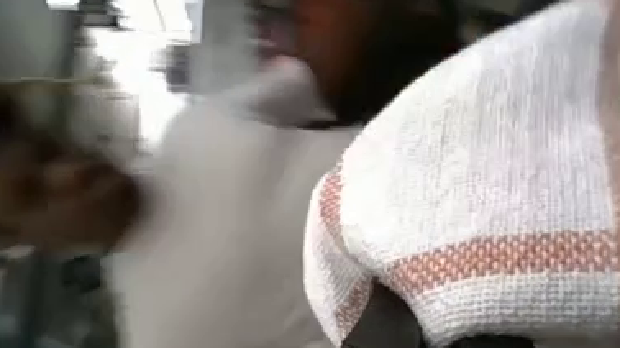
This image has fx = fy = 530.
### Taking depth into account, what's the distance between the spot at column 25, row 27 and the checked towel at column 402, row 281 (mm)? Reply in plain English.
Looks like 3081 mm.

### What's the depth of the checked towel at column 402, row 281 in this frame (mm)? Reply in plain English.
88 mm from the camera.

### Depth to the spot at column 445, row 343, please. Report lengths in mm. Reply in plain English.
Depth: 78 mm.

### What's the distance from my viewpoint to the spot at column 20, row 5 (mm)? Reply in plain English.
It's 2775 mm away.

